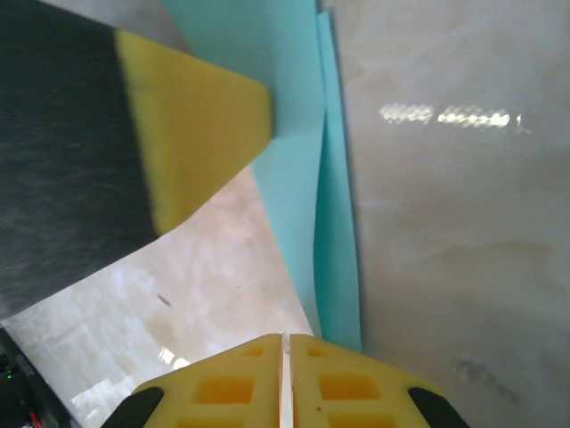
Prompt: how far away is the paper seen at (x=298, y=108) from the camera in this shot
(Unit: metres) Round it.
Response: About 0.08m.

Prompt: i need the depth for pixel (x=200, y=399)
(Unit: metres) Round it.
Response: About 0.07m.

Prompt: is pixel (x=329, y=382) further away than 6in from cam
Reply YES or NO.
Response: NO.

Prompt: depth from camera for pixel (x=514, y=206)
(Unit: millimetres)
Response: About 62mm.

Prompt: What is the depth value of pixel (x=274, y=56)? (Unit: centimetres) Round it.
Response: About 9cm.

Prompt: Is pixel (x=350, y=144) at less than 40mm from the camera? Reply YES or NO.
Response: NO.

